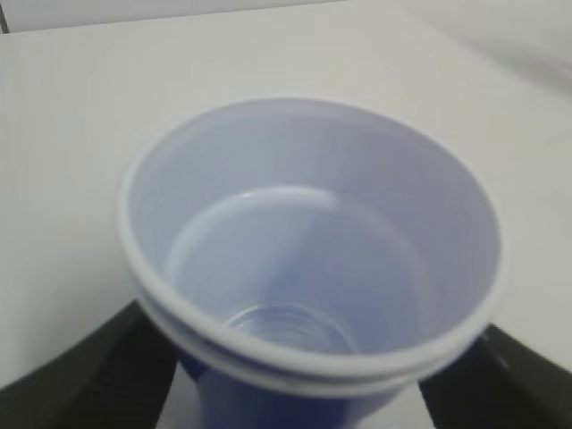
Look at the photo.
distance from camera to the spot at (377, 45)? Tell me briefly. Roughly 357 mm from the viewpoint.
Estimate depth: the spot at (184, 26). Tell me briefly. Depth: 345 mm.
Between the spot at (184, 26) and the spot at (534, 322), how far is it? Tell me briefly. Roughly 306 mm.
Please tell me the depth of the spot at (217, 76) as seen from the camera. Tell me briefly. 293 mm or so.
Estimate the camera's range to the spot at (19, 31). Tell me briefly. It's 314 mm away.
